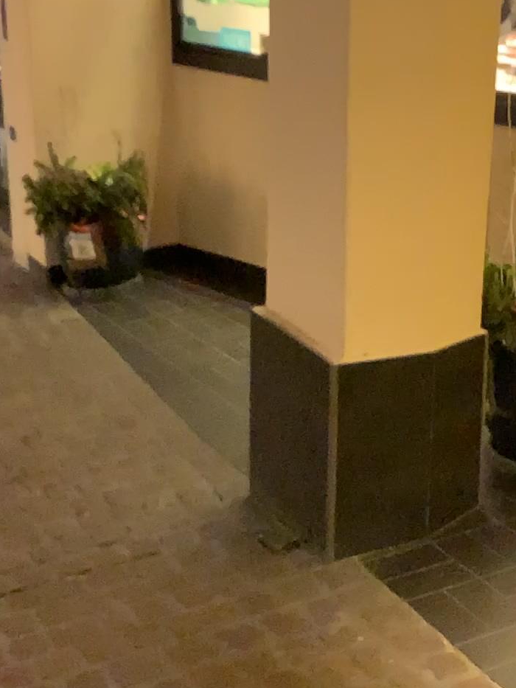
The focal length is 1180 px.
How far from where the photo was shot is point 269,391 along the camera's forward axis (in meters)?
3.01

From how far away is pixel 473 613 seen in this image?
2.55 m

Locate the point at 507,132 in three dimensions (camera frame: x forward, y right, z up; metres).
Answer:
(2.90, 0.62, 0.53)

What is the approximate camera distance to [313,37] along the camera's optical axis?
265 centimetres

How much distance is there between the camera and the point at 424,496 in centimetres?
284

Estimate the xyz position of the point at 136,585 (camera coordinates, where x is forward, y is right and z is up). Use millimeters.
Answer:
(2765, -284, -564)

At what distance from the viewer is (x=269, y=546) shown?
2920 millimetres

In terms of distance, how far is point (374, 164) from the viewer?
8.28ft

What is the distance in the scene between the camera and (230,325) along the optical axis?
481cm

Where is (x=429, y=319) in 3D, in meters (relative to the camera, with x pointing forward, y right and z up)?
(2.72, 0.40, 0.06)

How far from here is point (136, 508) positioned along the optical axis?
3.19 meters

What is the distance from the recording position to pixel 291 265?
2881 mm
